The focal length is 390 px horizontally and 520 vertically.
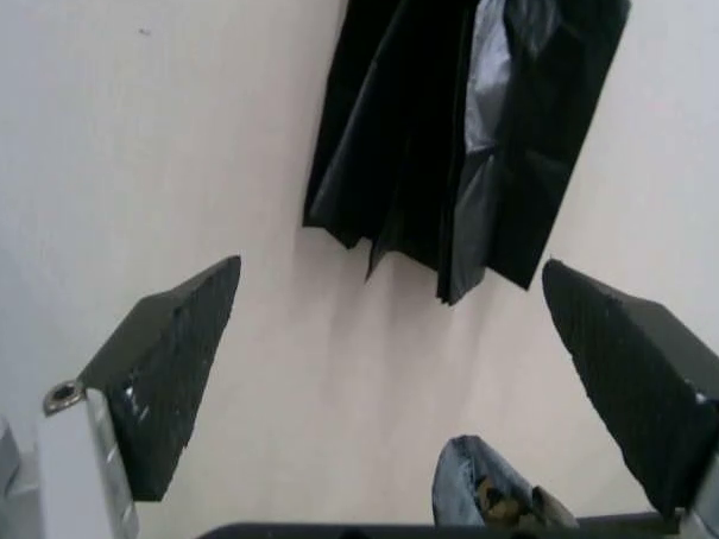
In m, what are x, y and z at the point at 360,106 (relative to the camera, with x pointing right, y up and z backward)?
(0.002, 0.111, -0.349)

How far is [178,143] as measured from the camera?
34.4 cm

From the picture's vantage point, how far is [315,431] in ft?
1.633

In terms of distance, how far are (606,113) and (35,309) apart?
65.5 cm

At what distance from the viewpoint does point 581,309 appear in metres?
0.105

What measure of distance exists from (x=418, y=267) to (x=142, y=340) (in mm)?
411

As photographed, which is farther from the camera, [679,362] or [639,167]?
[639,167]

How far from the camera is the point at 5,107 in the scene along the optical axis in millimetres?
297

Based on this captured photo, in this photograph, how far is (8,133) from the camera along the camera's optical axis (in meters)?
0.303

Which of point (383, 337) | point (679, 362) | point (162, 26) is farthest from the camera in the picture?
point (383, 337)

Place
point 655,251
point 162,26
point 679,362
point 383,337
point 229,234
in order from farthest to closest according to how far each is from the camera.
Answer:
1. point 655,251
2. point 383,337
3. point 229,234
4. point 162,26
5. point 679,362

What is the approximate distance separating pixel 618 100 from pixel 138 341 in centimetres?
58.5

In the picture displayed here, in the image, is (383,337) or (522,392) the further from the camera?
(522,392)

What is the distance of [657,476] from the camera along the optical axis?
0.083 metres

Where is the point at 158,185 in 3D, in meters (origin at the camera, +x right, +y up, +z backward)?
(-0.183, 0.057, -0.350)

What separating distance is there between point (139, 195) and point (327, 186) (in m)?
0.171

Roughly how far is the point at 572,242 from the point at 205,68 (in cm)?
49.7

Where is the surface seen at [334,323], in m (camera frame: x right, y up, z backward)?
(-0.029, -0.049, -0.458)

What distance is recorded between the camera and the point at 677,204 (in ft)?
1.945

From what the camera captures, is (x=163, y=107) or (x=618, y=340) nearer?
(x=618, y=340)

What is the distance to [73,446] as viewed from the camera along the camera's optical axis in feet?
0.204

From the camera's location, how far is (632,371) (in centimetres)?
8.8

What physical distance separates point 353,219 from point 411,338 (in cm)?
17.3
